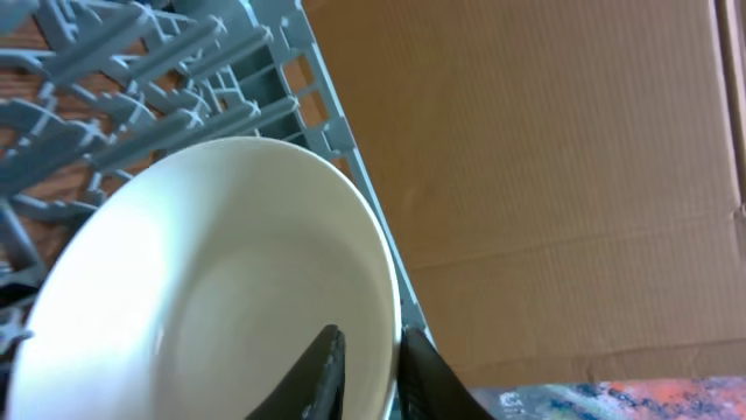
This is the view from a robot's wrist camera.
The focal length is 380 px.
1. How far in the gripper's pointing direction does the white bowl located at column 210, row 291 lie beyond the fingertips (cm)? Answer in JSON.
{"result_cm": 5}
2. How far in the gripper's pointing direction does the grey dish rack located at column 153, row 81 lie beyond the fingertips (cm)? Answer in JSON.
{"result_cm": 19}
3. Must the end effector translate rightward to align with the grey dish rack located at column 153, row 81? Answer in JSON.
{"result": false}
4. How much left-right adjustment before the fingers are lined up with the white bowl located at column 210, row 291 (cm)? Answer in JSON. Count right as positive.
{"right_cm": -6}
